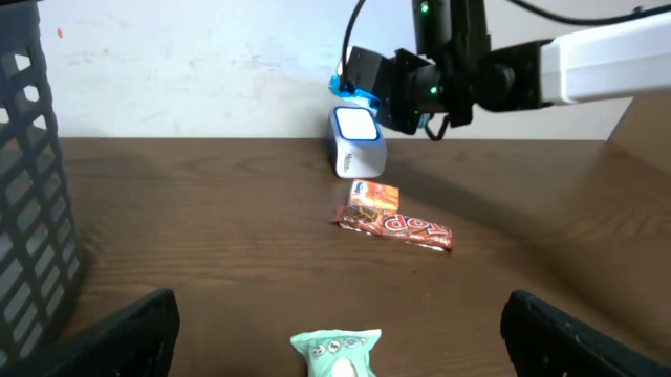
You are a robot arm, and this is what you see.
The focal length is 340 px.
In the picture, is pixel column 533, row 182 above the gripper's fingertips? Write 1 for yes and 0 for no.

1

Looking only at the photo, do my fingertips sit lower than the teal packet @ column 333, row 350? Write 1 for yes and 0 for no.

0

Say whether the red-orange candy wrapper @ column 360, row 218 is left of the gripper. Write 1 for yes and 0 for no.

0

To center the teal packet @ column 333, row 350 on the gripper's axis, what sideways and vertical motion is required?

left 0.3 cm / down 19.0 cm

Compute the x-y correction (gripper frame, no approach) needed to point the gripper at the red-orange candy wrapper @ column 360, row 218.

right 3.1 cm / down 17.7 cm

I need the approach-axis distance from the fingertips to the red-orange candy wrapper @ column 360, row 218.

34.4 cm

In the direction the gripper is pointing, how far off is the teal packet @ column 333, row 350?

13.7 cm

